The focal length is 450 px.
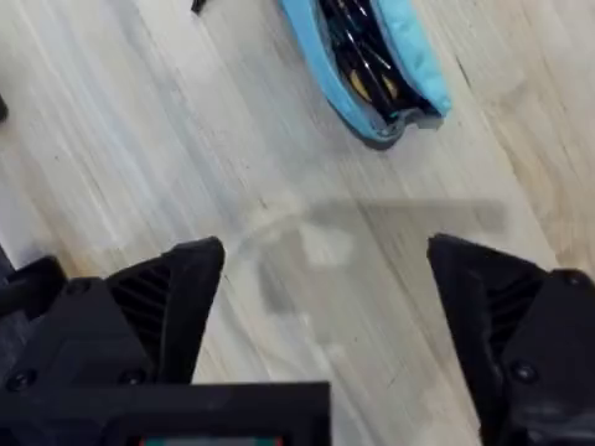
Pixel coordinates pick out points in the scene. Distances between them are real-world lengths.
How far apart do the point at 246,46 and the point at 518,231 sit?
0.958 feet

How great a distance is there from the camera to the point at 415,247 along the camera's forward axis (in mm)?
404

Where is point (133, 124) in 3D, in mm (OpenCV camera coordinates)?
(-148, -89, 418)

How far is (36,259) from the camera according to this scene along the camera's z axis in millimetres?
439

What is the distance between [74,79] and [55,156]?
0.072 meters

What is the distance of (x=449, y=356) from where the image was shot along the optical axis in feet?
1.349

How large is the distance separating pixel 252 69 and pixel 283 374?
28.1 cm

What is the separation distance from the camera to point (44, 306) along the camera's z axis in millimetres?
430

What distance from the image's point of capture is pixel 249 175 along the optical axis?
412 mm

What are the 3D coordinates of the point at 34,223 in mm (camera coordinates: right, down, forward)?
(-244, 0, 436)

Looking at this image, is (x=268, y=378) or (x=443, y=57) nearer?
(x=443, y=57)

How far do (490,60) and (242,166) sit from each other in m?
0.236

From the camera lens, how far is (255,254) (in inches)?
16.50

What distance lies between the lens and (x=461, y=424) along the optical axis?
41.7cm

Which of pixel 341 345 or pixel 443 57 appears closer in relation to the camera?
pixel 443 57

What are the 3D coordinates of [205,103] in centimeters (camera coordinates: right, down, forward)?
(-8.2, -10.7, 41.0)

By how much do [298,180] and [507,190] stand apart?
0.186 m

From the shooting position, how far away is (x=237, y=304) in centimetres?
42.6

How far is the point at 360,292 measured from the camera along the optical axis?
0.413m

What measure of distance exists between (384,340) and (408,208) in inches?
4.84
